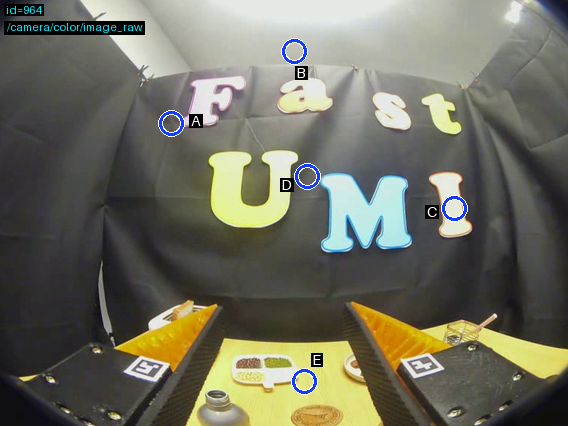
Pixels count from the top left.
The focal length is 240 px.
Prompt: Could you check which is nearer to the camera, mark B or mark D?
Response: mark D

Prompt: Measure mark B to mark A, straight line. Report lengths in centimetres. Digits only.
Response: 179.3

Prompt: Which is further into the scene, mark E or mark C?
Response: mark C

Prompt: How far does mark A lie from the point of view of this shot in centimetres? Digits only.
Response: 90.3

